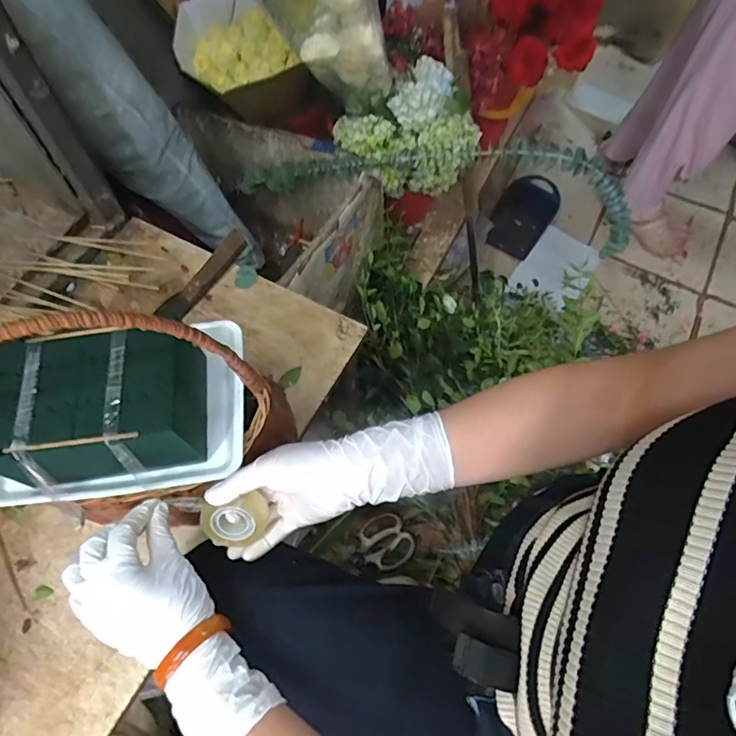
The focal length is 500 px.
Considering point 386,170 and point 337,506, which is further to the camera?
point 386,170

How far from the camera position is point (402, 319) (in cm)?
103.2

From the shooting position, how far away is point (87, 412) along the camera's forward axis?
1.285 ft

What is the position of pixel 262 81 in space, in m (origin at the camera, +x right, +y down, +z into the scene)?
(-0.209, -0.566, 0.984)

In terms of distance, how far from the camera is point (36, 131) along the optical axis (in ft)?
2.047

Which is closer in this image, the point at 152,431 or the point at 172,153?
the point at 152,431

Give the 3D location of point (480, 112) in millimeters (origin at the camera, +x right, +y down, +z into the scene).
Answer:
(262, -595, 1163)

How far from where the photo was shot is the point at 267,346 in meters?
0.675

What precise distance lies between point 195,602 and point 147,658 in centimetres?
5.2

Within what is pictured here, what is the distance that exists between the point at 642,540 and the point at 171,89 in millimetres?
1258

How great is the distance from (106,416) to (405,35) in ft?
3.214

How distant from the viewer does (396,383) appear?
956 millimetres

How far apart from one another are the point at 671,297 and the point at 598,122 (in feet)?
3.979

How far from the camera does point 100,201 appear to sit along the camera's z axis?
2.389ft

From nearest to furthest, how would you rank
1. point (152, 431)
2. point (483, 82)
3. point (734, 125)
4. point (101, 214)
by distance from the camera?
point (152, 431)
point (101, 214)
point (483, 82)
point (734, 125)

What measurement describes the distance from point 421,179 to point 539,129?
4.958ft

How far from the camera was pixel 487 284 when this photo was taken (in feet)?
4.721

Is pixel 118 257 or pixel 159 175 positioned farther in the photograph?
pixel 159 175

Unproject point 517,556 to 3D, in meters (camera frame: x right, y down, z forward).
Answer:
(0.122, 0.154, 0.409)

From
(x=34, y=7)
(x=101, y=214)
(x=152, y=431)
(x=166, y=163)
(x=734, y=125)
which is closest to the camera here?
(x=152, y=431)

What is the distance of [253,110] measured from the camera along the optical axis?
3.519 feet

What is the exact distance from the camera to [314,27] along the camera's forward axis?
82.0 cm

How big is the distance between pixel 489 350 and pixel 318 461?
2.581 ft
